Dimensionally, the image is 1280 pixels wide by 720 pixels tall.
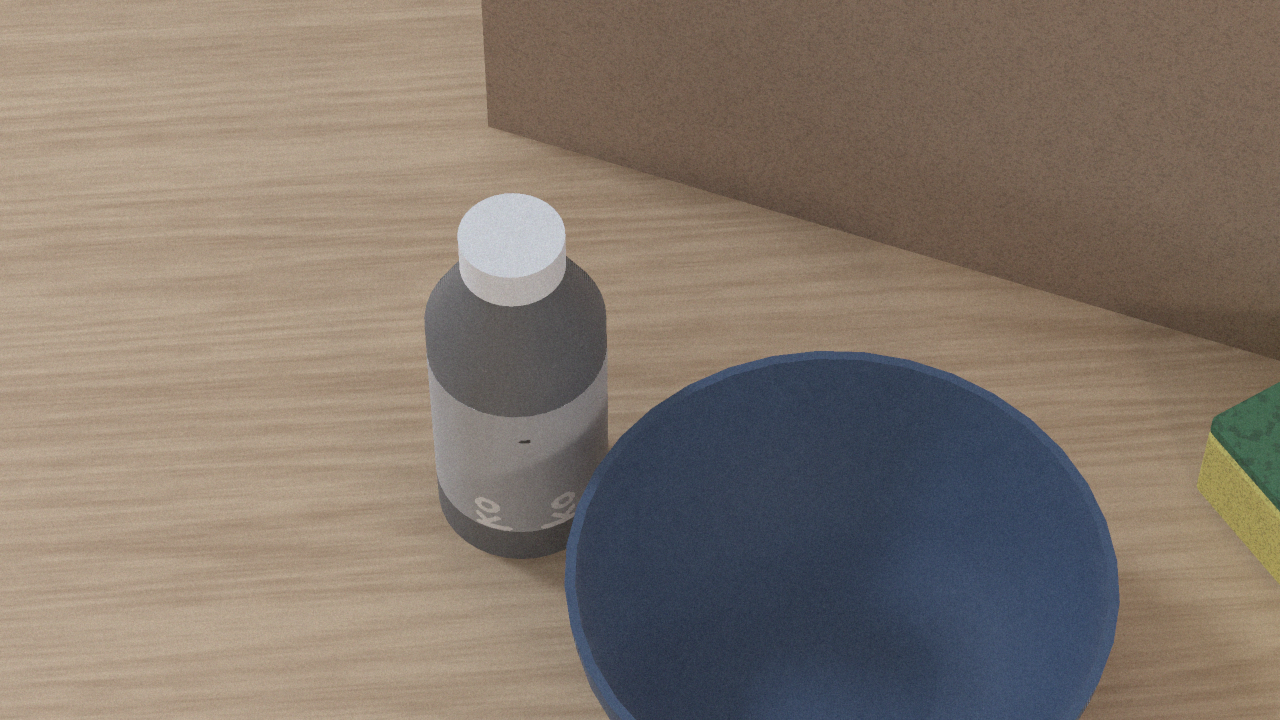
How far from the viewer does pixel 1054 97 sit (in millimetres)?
996

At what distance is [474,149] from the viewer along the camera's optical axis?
110.4 centimetres

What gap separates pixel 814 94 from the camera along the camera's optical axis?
1.035 meters

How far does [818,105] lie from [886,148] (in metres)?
0.026

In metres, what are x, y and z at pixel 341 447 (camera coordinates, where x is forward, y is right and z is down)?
(1.032, -0.093, 0.027)

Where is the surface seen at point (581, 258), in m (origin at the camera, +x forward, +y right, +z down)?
(1.076, -0.019, -0.033)

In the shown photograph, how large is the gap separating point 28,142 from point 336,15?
0.376ft

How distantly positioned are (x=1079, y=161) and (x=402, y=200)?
226 mm

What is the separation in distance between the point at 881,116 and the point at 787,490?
0.123 metres

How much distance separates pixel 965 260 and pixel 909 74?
0.276ft

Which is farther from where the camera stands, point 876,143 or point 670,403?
point 876,143

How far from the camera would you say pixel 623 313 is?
1.063 meters

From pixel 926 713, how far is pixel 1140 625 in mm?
74

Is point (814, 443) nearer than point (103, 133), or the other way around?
point (814, 443)

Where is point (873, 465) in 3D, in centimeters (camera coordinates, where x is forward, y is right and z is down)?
(99.8, 7.0, 3.2)

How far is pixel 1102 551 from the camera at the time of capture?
939 millimetres

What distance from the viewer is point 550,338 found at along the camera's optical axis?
93.4 cm

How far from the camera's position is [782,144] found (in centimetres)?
106.0

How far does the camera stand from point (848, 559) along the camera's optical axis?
3.283 ft

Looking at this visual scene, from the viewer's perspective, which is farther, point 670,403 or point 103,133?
point 103,133

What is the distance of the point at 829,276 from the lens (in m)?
1.072
